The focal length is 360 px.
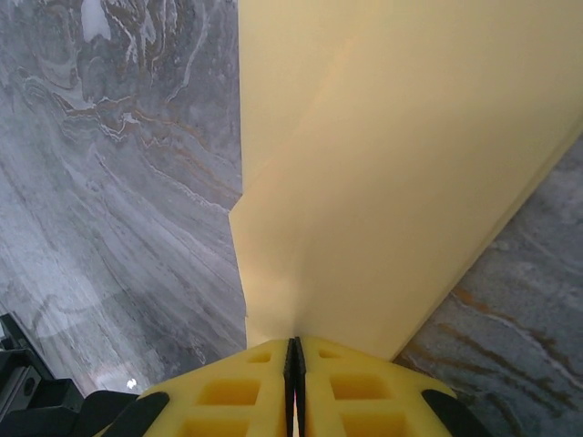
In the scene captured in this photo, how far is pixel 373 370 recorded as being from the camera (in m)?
0.071

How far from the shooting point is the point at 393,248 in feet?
0.231

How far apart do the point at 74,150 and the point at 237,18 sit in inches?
4.92

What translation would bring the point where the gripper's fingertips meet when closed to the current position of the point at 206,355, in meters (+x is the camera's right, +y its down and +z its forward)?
(-0.034, 0.016, 0.040)

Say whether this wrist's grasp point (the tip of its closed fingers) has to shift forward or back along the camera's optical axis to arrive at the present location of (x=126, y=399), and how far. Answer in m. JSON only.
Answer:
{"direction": "forward", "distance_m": 0.026}

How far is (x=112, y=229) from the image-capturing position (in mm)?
160

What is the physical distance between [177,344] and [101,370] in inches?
5.03

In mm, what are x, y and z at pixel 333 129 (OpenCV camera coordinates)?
(8, -18, 73)

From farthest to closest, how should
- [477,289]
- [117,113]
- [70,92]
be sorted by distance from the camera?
[70,92] → [117,113] → [477,289]

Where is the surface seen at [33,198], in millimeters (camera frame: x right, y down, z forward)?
(-174, -13, 237)

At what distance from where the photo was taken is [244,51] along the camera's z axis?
82mm

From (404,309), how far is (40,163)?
222mm

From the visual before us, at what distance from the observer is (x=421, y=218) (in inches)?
2.57

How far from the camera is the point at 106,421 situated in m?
0.112

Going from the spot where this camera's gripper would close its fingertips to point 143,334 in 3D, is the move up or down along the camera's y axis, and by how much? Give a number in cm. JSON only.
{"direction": "down", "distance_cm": 2.0}

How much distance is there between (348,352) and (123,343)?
15.9 cm

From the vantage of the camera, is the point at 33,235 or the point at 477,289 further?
the point at 33,235

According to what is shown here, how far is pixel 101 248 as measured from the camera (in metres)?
0.176

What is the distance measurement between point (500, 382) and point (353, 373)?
2.6cm

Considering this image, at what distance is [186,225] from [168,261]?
0.078 ft

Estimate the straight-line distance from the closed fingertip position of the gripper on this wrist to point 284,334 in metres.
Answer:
0.007

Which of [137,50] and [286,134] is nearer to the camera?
[286,134]

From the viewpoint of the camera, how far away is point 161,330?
15.3cm

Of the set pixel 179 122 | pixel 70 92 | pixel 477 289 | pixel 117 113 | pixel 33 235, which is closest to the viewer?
pixel 477 289

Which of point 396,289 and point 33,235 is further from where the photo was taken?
point 33,235

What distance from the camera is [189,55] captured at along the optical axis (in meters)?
0.095

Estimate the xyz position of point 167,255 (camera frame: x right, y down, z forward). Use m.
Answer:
(-0.047, 0.014, 0.133)
